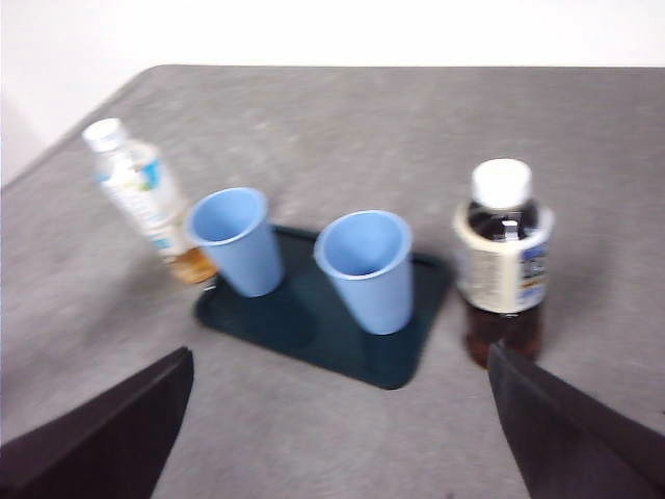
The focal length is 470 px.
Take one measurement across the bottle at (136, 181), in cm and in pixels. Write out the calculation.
Physical size ~ 21.2 cm
Opposite edges: (101, 121), (195, 282)
Apparent size = sqrt((195 - 101)**2 + (282 - 121)**2) = 186 px
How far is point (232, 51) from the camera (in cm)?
93.5
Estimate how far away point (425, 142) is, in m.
0.666
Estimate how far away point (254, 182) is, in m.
0.693
